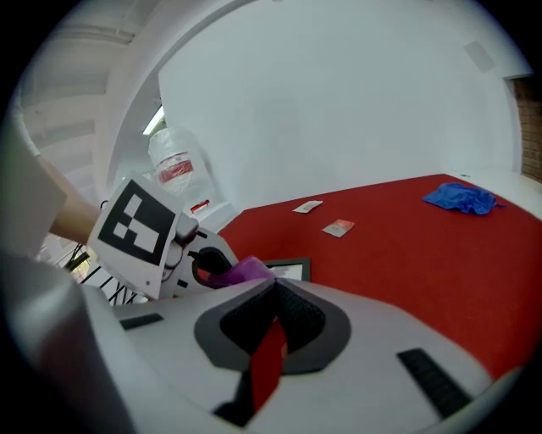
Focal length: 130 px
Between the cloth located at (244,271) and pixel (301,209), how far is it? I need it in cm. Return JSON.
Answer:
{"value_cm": 38.9}
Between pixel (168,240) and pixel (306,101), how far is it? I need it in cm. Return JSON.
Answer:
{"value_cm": 68.8}
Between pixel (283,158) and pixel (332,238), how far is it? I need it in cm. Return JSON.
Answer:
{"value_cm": 46.3}
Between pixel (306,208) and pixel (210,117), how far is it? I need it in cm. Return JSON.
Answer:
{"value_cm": 74.4}
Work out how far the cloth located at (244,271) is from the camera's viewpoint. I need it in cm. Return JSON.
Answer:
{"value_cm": 16.4}
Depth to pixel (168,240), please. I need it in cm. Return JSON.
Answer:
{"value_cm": 9.3}
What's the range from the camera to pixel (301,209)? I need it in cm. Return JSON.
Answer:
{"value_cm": 50.8}
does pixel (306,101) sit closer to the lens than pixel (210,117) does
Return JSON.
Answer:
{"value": true}
